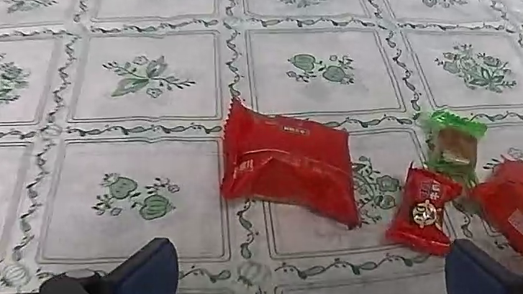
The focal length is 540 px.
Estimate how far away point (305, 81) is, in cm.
30.7
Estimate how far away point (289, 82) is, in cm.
30.5
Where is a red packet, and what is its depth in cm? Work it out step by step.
Pixel: (288, 159)
Opposite edges: (224, 147), (352, 176)
Span in pixels = √((352 − 224)² + (176 − 147)²) = 131 px
Real span ≈ 5.7 cm
Distance = focal length × real span ÷ span in pixels = 540 × 5.7 ÷ 131 = 23.5 cm
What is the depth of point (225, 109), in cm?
28.4
